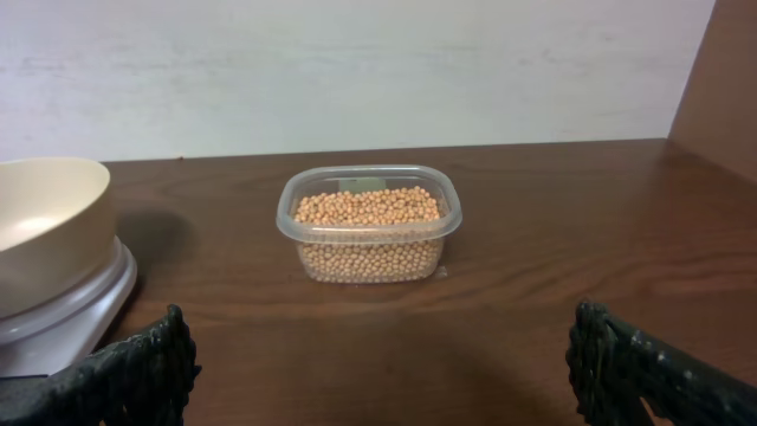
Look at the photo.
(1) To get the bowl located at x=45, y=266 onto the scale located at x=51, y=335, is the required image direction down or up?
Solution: down
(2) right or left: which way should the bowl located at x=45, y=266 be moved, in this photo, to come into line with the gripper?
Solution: right
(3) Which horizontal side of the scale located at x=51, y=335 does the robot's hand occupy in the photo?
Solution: right
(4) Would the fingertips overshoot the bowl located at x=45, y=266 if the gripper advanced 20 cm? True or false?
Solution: true
